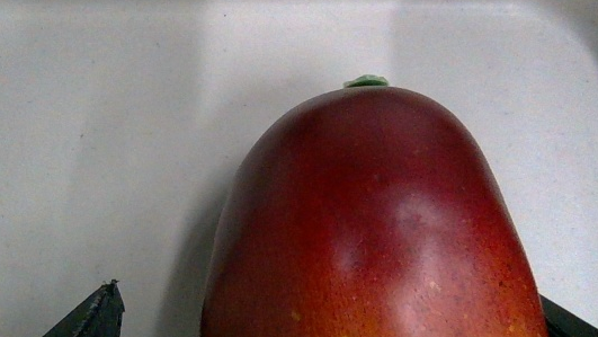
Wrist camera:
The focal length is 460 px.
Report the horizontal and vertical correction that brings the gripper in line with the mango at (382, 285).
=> right: 9 millimetres, up: 25 millimetres
